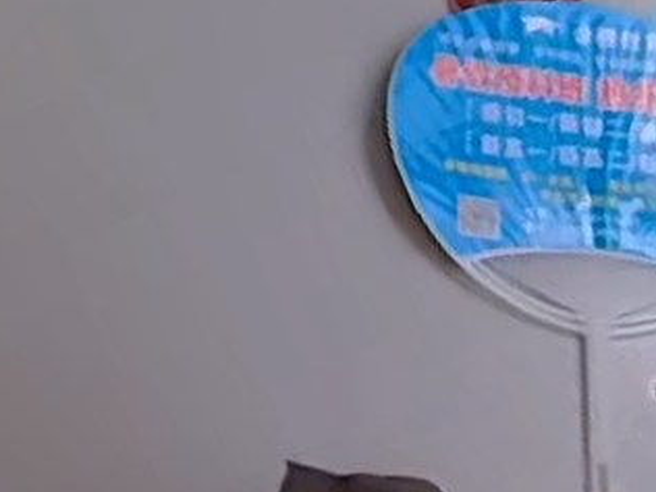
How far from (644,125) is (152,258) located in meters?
0.287

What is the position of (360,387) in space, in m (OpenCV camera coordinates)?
(0.016, 0.073, 0.699)

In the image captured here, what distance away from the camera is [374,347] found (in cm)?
70.9

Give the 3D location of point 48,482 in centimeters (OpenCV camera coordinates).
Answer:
(-14.4, 12.2, 68.4)

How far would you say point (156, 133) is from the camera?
28.86 inches

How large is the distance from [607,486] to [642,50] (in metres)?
0.259

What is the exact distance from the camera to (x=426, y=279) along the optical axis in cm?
72.7

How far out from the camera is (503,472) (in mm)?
691

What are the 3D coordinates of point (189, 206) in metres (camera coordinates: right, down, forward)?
(-0.074, -0.021, 0.716)

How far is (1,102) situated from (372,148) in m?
0.204

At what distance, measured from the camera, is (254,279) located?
71.0 cm

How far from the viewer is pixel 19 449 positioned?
0.687 metres

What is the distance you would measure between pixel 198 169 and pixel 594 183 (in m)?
0.220

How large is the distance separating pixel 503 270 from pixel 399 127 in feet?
0.317

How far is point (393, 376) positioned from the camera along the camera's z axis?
0.704 meters

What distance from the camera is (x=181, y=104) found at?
29.21 inches

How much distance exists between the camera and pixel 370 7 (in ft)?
2.566

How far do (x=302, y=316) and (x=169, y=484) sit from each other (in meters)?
0.111
